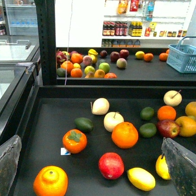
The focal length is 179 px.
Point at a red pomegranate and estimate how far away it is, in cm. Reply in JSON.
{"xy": [110, 164], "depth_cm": 54.2}
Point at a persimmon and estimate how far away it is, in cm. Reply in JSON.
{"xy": [73, 141], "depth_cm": 63.2}
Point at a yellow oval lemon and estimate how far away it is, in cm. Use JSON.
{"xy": [141, 178], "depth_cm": 53.0}
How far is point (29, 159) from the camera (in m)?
0.631
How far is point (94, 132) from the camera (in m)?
0.758
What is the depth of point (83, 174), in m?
0.581
